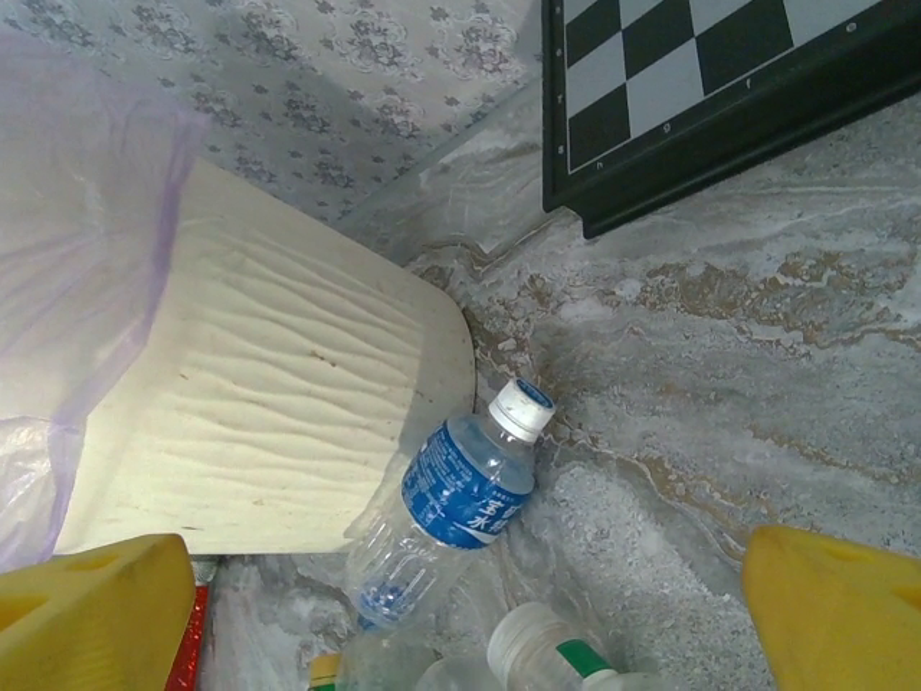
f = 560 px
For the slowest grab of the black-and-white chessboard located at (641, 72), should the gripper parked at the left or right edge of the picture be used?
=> left
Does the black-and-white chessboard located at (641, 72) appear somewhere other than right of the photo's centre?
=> no
